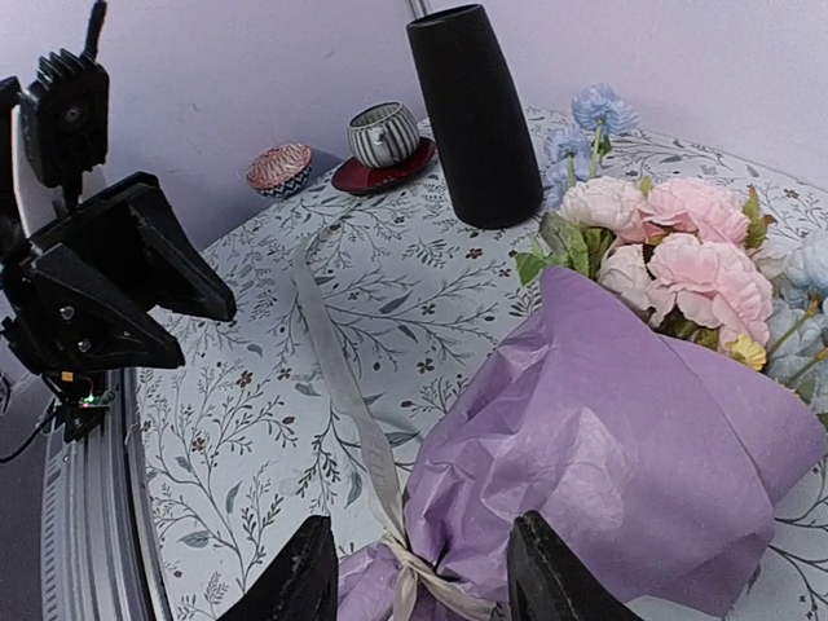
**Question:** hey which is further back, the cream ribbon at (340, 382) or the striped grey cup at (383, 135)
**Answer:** the striped grey cup

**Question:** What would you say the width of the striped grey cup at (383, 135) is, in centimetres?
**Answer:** 9.7 centimetres

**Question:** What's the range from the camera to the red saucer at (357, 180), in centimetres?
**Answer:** 60.3 centimetres

